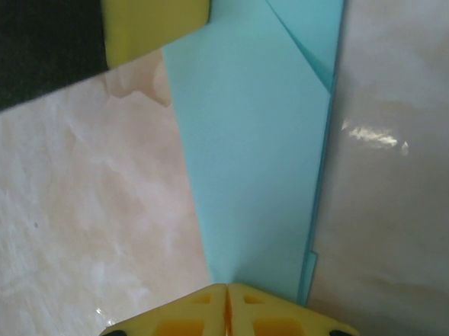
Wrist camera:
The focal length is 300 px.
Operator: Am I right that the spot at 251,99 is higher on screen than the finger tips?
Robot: yes
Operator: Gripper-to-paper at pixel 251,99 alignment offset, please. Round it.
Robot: right by 0 in; up by 2 in
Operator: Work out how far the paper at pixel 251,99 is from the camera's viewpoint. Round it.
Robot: ~3 in
